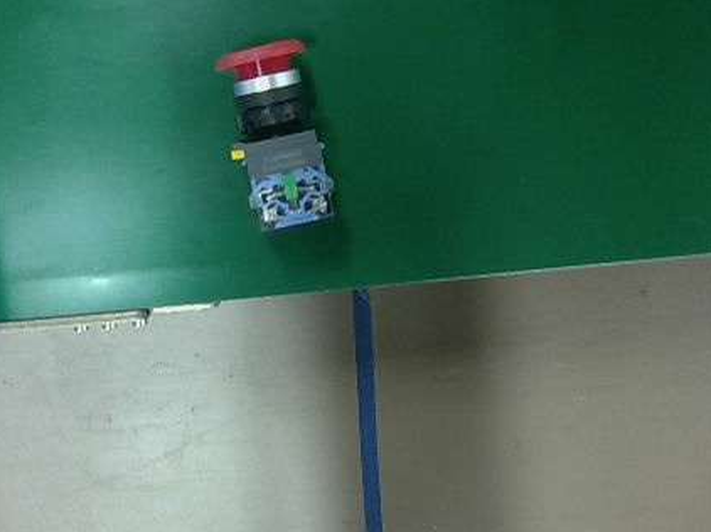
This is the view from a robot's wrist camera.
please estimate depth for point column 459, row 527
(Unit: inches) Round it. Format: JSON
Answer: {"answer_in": 19}
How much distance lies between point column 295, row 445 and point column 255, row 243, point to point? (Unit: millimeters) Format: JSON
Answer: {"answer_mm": 148}
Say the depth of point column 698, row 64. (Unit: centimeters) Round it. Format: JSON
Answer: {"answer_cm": 38}
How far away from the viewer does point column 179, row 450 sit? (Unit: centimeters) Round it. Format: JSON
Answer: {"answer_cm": 45}
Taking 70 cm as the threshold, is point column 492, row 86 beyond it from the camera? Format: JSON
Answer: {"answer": false}
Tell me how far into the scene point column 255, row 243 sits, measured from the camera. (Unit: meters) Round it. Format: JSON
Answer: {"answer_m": 0.37}
